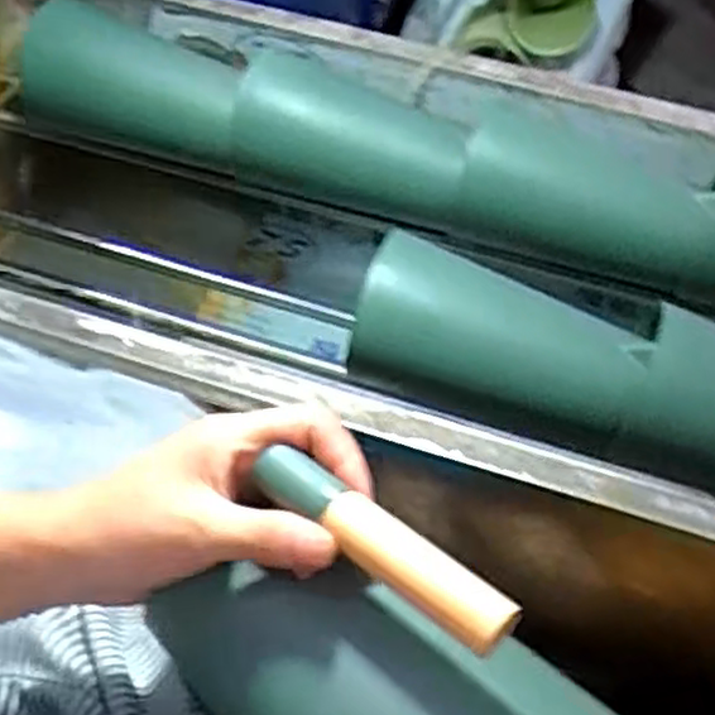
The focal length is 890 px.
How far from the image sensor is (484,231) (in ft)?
3.050

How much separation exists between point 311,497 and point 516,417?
42.1 cm

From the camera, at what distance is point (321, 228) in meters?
1.098

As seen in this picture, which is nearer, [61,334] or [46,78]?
[61,334]

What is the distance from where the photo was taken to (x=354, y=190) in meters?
0.992

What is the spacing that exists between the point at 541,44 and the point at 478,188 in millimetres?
693

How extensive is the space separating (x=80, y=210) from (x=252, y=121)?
15.15 inches

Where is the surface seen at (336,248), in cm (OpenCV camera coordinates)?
(-2.4, -13.2, 111.0)

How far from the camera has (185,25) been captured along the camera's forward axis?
1.071m

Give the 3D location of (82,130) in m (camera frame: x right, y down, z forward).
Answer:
(-0.305, -0.251, 1.044)

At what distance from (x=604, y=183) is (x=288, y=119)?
0.332 metres

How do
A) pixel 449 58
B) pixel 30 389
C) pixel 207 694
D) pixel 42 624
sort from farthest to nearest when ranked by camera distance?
pixel 449 58 → pixel 30 389 → pixel 42 624 → pixel 207 694

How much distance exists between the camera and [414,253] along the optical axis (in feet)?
2.544

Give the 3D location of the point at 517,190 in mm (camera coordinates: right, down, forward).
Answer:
(161, -166, 900)

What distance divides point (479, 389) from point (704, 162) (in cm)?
37.8

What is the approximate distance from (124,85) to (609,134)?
533 millimetres

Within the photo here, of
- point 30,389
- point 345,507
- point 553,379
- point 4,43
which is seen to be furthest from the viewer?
point 4,43

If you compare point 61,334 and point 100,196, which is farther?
point 100,196

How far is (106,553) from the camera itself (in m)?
0.351

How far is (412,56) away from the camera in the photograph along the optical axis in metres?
0.985

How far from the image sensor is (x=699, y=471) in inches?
28.05

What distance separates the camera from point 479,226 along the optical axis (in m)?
0.927

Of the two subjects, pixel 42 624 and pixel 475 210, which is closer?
pixel 42 624
